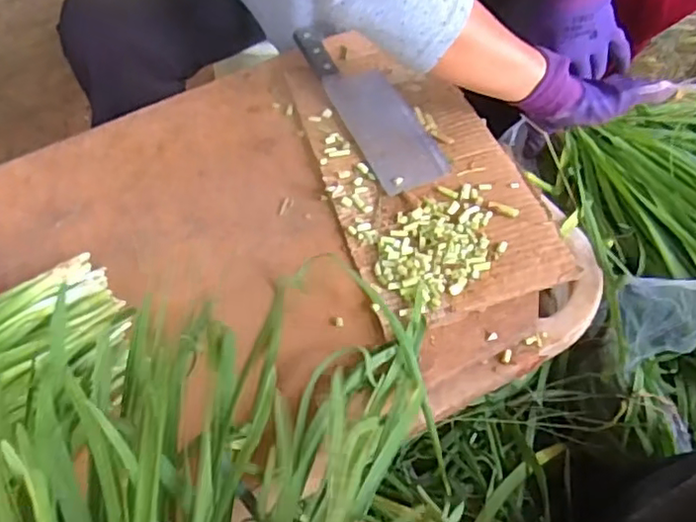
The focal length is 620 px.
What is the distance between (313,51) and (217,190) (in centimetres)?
20.1

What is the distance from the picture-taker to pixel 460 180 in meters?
0.576

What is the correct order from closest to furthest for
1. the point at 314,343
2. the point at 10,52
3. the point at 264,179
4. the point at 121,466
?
1. the point at 121,466
2. the point at 314,343
3. the point at 264,179
4. the point at 10,52

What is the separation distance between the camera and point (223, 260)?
0.555 m

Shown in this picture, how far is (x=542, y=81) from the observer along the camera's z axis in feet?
1.853

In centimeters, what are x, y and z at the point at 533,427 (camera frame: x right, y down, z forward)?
(16.9, 15.2, 56.5)

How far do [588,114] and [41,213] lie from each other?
543 millimetres

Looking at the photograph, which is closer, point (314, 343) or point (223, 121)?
point (314, 343)

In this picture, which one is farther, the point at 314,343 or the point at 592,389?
the point at 592,389

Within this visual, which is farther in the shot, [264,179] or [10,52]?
[10,52]

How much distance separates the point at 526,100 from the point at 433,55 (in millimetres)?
112

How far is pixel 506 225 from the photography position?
1.768ft

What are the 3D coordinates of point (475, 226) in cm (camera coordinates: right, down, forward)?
(11.1, -3.0, 54.0)

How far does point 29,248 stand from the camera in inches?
23.27

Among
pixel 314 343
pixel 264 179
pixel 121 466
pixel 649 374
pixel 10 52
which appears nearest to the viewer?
pixel 121 466

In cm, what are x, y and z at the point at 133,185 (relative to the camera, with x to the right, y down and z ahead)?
(-21.5, -7.6, 62.4)

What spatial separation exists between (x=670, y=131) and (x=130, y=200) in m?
0.538

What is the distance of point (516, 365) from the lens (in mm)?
495

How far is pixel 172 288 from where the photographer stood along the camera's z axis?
541 millimetres

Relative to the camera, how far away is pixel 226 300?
1.744 feet

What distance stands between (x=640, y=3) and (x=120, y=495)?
891 millimetres

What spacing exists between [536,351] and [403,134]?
252 mm

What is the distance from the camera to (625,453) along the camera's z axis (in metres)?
0.542
